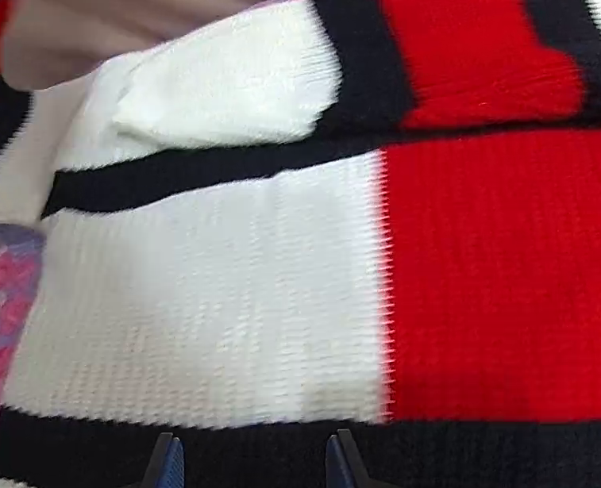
How far back from the lens is the spot at pixel 504,274? In m, please.
Answer:
About 0.188 m
Camera-to-spot at pixel 155,30 range? In m, please.
Answer:
About 0.473 m
Please identify which of the spot at pixel 247,486 and the spot at pixel 218,270 is nearest the camera.
Answer:
The spot at pixel 247,486
How far does the spot at pixel 245,405 lie from the point of view of this shot? In m, please.
Answer:
About 0.179 m
Can you tell how far the spot at pixel 393,274 is from the camera? In m, please.
Answer:
About 0.200 m
What's the camera depth reading for the spot at pixel 470,300? In m, please.
Answer:
About 0.185 m
